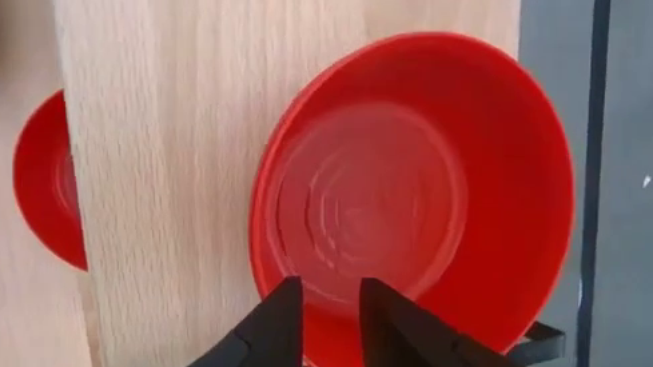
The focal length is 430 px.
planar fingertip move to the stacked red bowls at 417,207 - 4.5cm right, then 0.1cm up
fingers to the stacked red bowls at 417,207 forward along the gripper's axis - 8.6cm
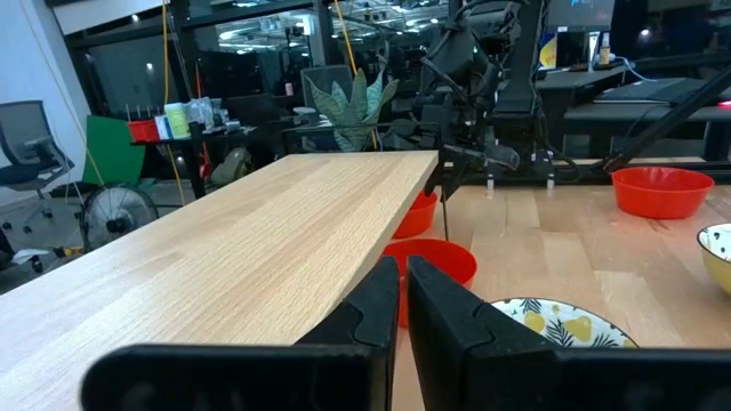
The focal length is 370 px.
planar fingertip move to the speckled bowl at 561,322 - 14.3cm right, then 13.0cm down
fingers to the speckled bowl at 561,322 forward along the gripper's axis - 14.9cm
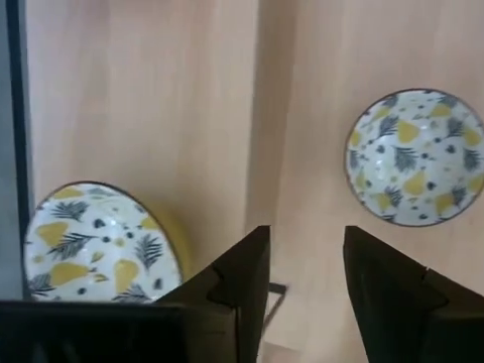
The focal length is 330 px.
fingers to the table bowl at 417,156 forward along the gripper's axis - 22.5cm
